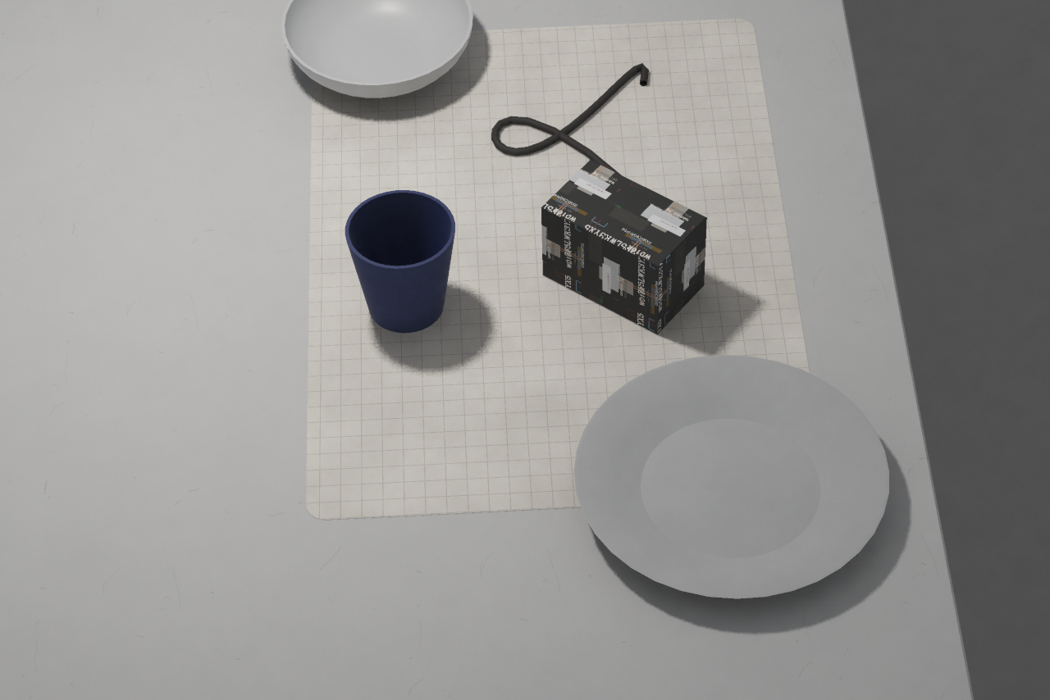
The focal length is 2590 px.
Work out how far the plate at (x=732, y=476) is from the camera's viewpoint.
Answer: about 6.5 feet
Need depth of the cup at (x=398, y=243) from the camera.
Answer: about 6.9 feet
Work out how far the spot at pixel (x=719, y=524) is from the box at (x=623, y=246).
Answer: about 0.8 feet
depth check: the spot at pixel (x=273, y=30) beyond the spot at pixel (x=703, y=376)? (yes/no)
Answer: yes
